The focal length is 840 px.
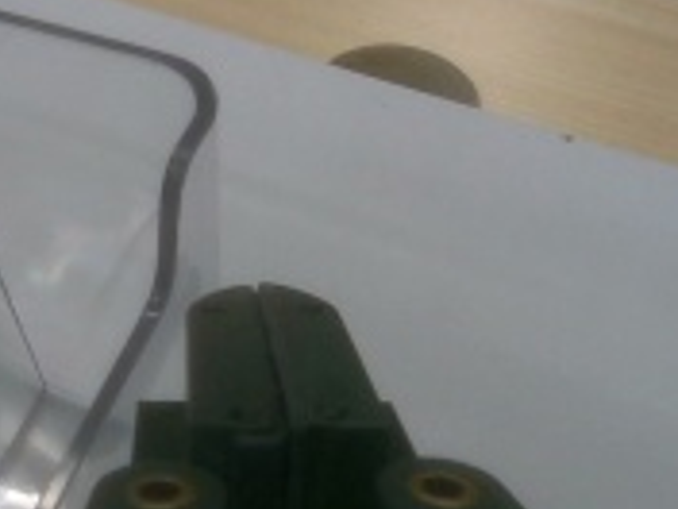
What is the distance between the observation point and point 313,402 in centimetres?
8.0

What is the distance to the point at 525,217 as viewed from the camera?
212 millimetres

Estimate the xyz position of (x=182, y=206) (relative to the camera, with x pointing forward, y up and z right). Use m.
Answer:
(0.203, 0.012, -0.038)

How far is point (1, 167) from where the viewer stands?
20.4 centimetres

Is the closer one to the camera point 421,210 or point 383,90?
point 421,210

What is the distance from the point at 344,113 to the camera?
0.23 meters

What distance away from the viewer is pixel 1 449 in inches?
6.56

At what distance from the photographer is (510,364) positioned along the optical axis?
18.7 cm

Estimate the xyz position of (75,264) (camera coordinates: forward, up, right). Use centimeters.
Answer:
(19.4, -0.2, -6.3)

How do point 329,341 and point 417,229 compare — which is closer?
point 329,341

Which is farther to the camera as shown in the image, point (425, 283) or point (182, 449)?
point (425, 283)

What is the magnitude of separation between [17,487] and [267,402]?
106 millimetres

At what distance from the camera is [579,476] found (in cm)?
17.4

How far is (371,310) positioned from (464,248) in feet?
0.09

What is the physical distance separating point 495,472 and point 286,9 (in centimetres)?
17.4

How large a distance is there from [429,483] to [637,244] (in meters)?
0.15

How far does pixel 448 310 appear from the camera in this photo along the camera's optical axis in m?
0.19
